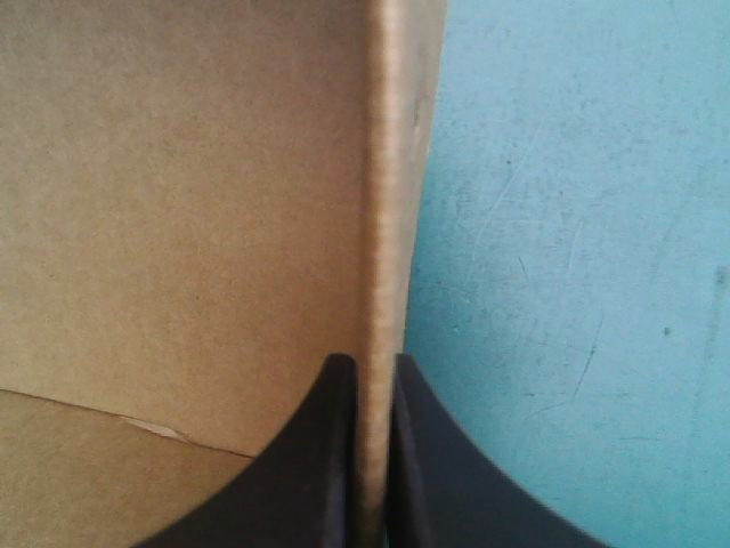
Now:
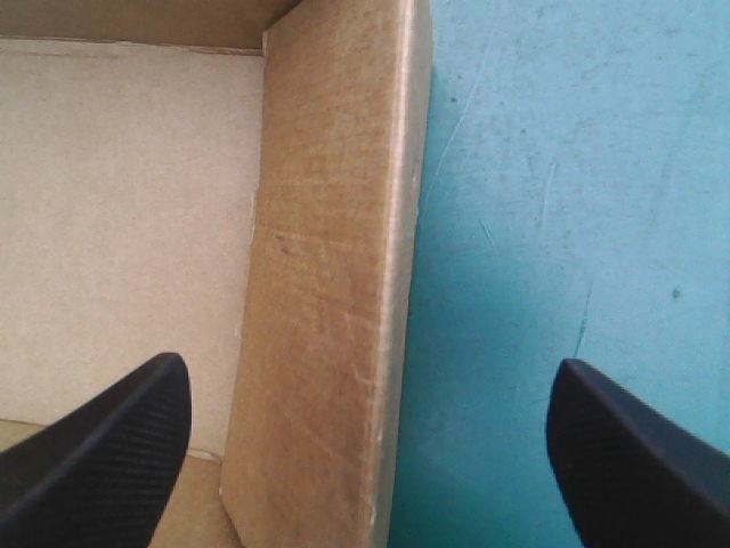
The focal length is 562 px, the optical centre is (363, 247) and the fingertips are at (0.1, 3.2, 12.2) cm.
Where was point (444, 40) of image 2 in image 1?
[506, 116]
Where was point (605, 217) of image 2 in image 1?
[617, 266]
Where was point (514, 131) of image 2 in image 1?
[554, 192]
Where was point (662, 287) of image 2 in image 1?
[656, 324]
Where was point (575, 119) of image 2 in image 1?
[602, 188]
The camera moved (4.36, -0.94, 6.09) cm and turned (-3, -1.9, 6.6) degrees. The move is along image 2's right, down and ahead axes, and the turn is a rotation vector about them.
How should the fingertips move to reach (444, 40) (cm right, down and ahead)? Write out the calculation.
Match in image 1: (506, 116)
Lens distortion: small
With the camera's turn undone = (506, 116) rotated by (3, 1.9, -6.6) degrees = (510, 66)
Parallax in x = 510 - 444 = 66 px
Pixels from centre = 510 - 363 = 147 px
Depth = (focal length · move right - pixels from centre · move ahead) / parallax = (562 · 4.36 - 147 · 6.09) / 66 = (2450.32 - 895.23) / 66 = 1555.09 / 66 = 23.6 cm
Right of the camera = (x - centre x) · depth / focal length = (444 - 363) · 23.6 / 562 = 3.4 cm
Down from the camera = (y - centre y) · depth / focal length = (40 - 247) · 23.6 / 562 = -8.7 cm
Offset = (right, down, depth) - fingertips = (3.4, -8.7, 23.6) - (0.1, 3.2, 12.2) = (3.3, -11.9, 11.4) cm
Between the fingers? no
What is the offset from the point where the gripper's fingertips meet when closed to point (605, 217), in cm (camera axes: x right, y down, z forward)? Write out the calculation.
Match in image 1: (617, 266)
Lens distortion: small
With the camera's turn undone = (617, 266) rotated by (3, 1.9, -6.6) degrees = (639, 206)
Parallax in x = 639 - 605 = 34 px
Pixels from centre = 639 - 363 = 276 px
Depth = (focal length · move right - pixels from centre · move ahead) / parallax = (562 · 4.36 - 276 · 6.09) / 34 = (2450.32 - 1680.84) / 34 = 769.48 / 34 = 22.6 cm
Right of the camera = (x - centre x) · depth / focal length = (605 - 363) · 22.6 / 562 = 9.7 cm
Down from the camera = (y - centre y) · depth / focal length = (217 - 247) · 22.6 / 562 = -1.2 cm
Offset = (right, down, depth) - fingertips = (9.7, -1.2, 22.6) - (0.1, 3.2, 12.2) = (9.6, -4.4, 10.4) cm
Between the fingers? no
